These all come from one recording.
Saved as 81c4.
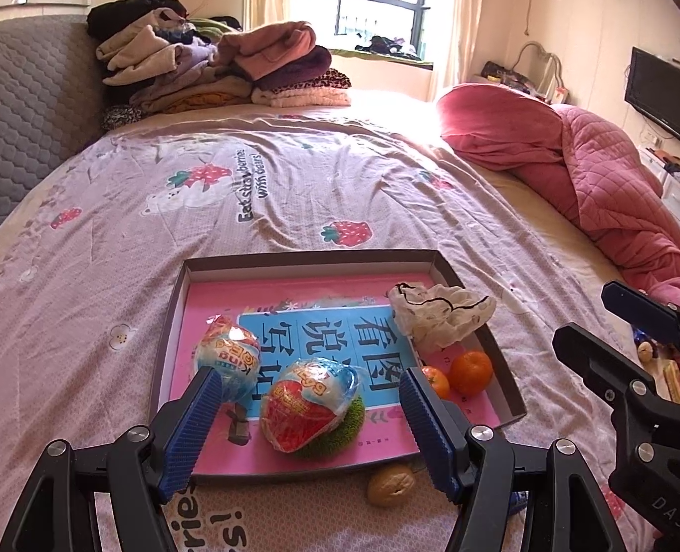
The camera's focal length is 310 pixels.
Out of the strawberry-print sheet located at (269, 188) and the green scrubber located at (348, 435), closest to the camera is the green scrubber.
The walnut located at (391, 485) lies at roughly 16.9cm from the camera.
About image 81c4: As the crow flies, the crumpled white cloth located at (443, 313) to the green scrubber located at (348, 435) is 13.6cm.
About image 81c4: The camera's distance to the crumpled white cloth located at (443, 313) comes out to 26.6cm.
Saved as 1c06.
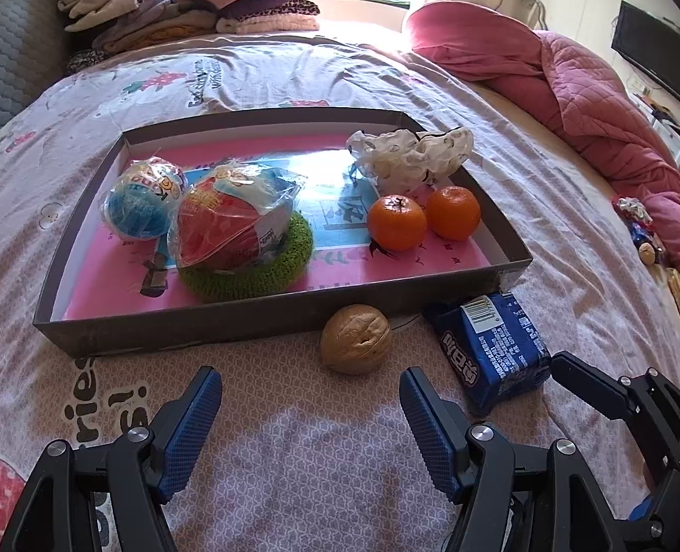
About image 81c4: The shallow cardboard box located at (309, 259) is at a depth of 34.0cm.
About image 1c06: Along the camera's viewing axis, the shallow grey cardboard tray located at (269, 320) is 14.1cm out.
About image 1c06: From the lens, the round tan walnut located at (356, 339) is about 13.2cm away.
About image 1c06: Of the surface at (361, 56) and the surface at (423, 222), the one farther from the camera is the surface at (361, 56).
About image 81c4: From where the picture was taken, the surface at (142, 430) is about 6.5cm away.
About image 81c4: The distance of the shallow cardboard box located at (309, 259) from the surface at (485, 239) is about 29.2cm.
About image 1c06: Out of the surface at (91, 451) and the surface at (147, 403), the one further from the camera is the surface at (147, 403).
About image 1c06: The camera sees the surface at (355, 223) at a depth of 21.3cm.
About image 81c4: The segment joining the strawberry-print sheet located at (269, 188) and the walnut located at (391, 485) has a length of 44.5cm.
